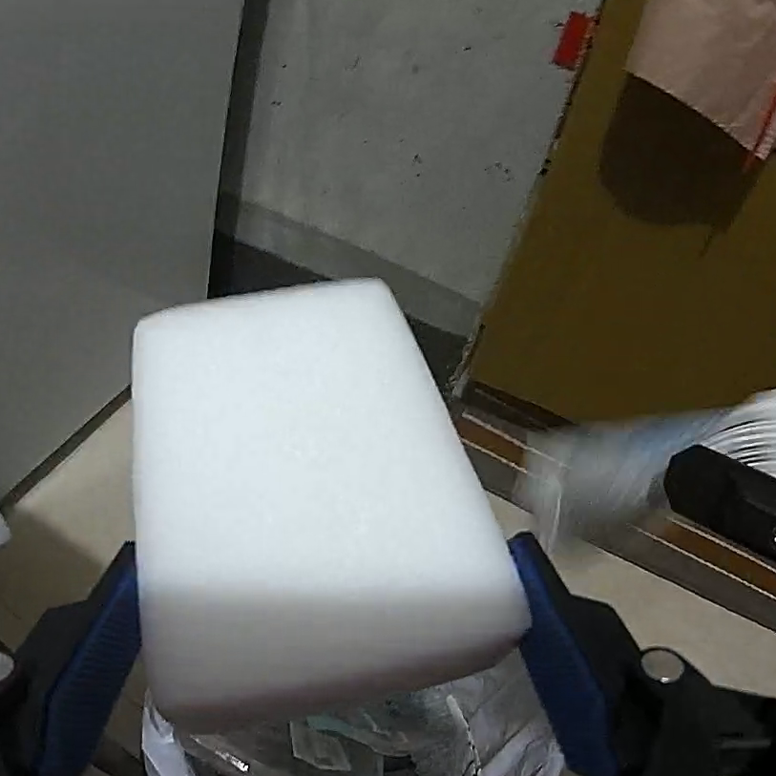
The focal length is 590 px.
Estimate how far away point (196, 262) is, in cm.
86.4
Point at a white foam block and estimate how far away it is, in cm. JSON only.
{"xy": [320, 542], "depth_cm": 10.3}
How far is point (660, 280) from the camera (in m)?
0.66
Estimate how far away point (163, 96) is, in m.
0.60
